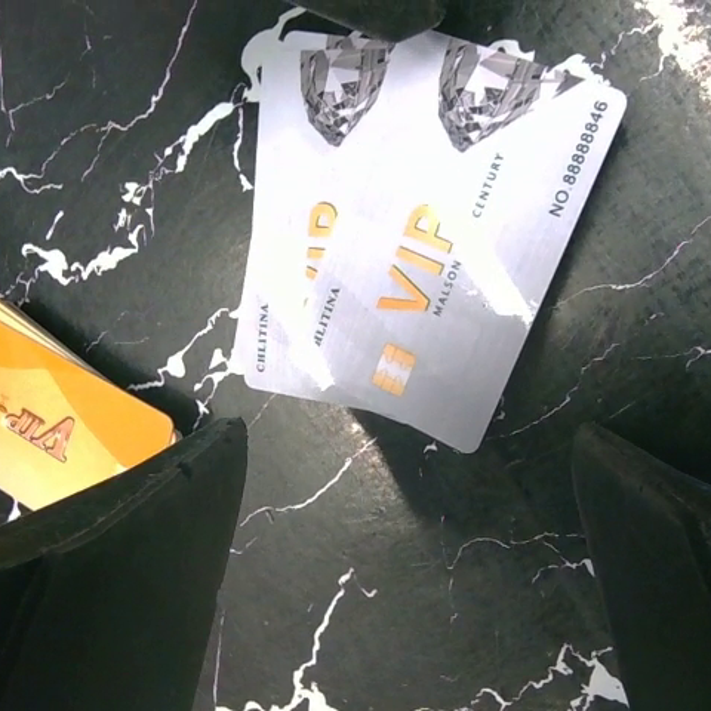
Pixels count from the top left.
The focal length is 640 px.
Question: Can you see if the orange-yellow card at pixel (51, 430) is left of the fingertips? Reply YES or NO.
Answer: YES

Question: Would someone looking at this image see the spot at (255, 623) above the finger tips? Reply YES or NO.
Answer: NO

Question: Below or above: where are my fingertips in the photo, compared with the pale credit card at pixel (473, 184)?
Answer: below

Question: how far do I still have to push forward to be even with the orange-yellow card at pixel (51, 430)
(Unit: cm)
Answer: 2.9

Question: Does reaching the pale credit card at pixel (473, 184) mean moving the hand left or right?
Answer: right

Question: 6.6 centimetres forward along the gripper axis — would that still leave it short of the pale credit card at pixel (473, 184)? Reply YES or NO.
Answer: NO

